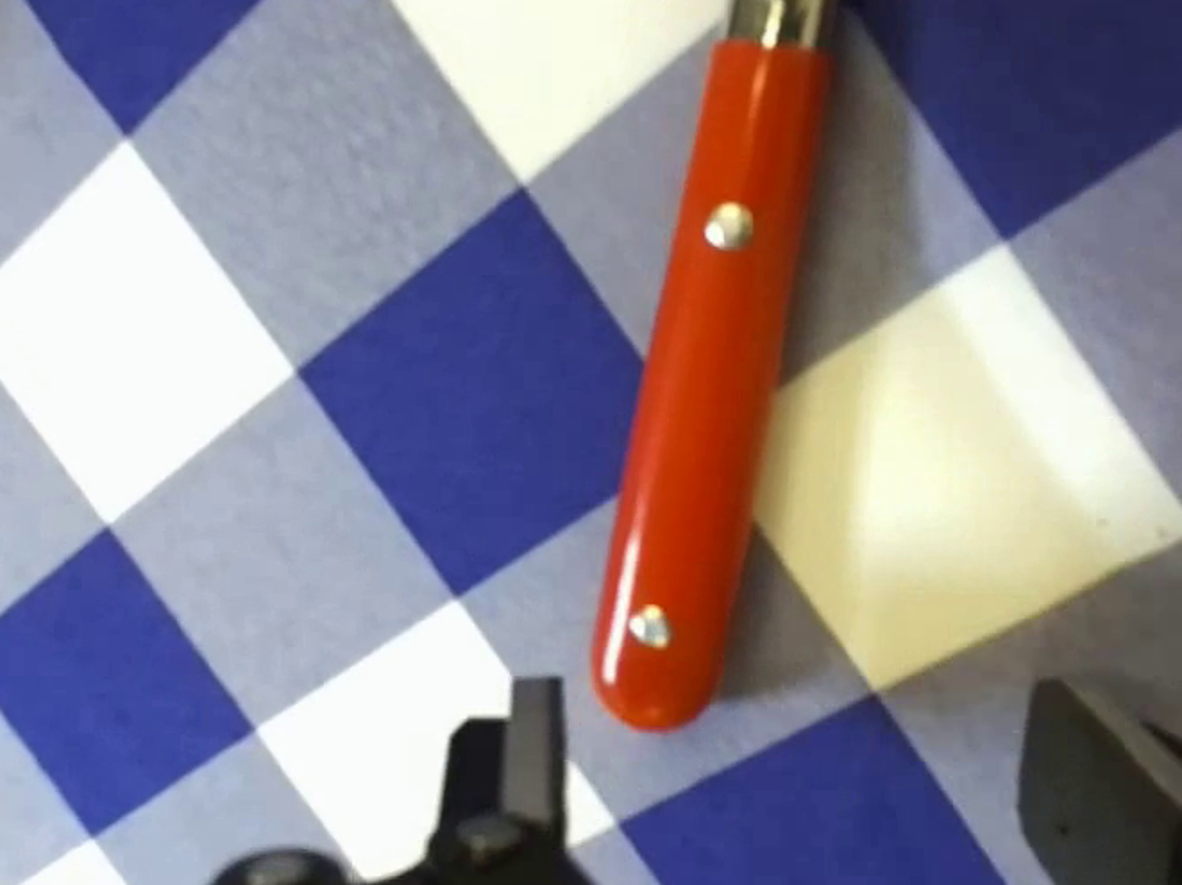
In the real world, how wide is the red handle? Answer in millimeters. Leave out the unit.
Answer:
16
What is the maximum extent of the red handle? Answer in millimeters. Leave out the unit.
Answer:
85
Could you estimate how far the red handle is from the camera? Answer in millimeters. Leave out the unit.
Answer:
159
